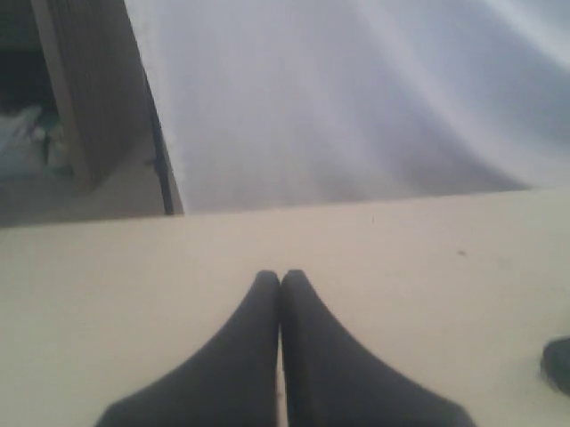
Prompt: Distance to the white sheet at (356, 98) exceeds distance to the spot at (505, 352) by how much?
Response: ~64.1 cm

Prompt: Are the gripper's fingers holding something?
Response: No, nothing is visible in the gripper's grasp.

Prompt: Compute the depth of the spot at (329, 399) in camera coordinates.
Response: ~5.8 cm

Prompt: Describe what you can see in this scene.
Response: A pale tabletop fills the lower part of the view, with dark gripper fingers reaching in from the bottom and a dark object partly visible at the right edge. Behind the table hangs a large whitish sheet. To the left of it is a dim background area with a brownish upright panel.

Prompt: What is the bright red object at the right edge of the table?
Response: It's dark, not bright red.

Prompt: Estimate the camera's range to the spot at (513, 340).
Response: ~41.5 cm

